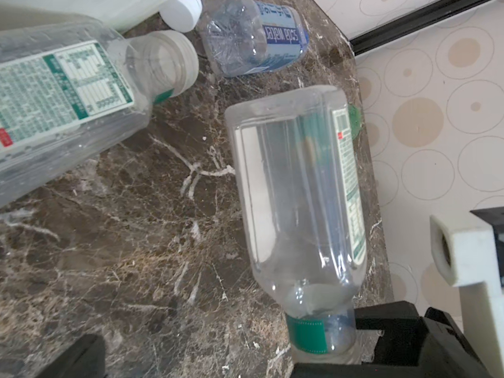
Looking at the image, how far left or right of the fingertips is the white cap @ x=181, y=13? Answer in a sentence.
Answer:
With respect to the gripper tips, the lateral displacement of the white cap @ x=181, y=13 is 6.1 cm left.
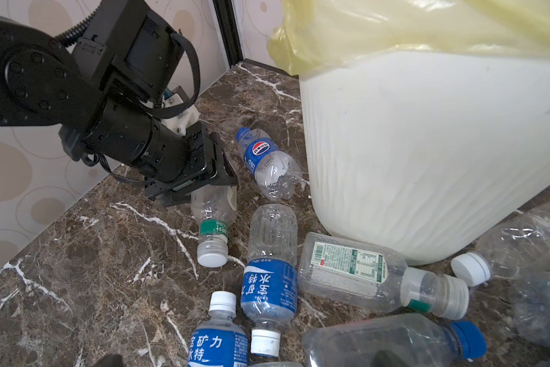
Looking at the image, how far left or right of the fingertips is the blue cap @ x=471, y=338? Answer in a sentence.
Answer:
With respect to the gripper tips, the lateral displacement of the blue cap @ x=471, y=338 is 20.5 cm right.
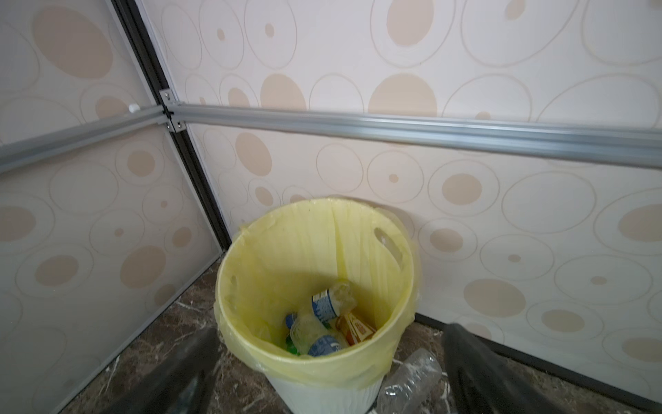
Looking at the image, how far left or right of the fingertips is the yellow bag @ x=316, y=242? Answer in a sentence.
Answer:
With respect to the gripper tips, the lateral displacement of the yellow bag @ x=316, y=242 is 2.5 cm left.
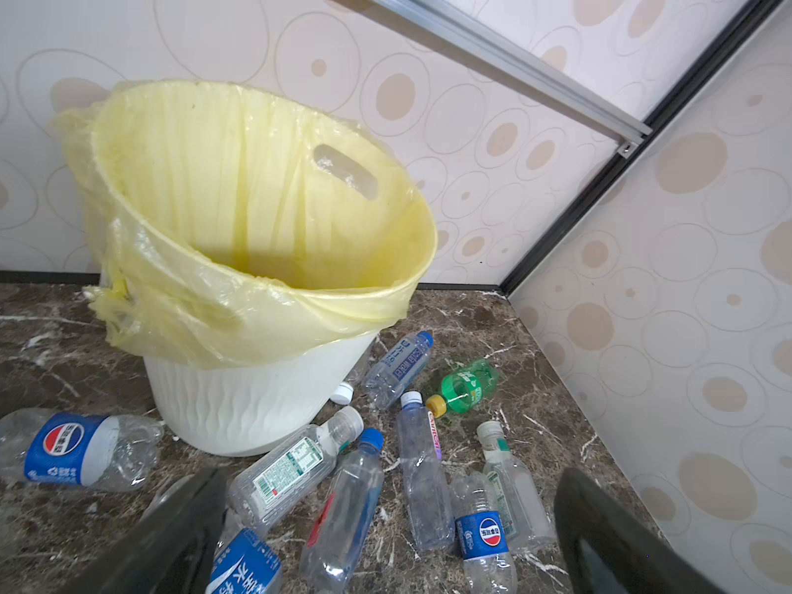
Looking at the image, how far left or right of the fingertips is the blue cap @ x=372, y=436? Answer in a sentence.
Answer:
With respect to the gripper tips, the lateral displacement of the blue cap @ x=372, y=436 is 1.9 cm left.
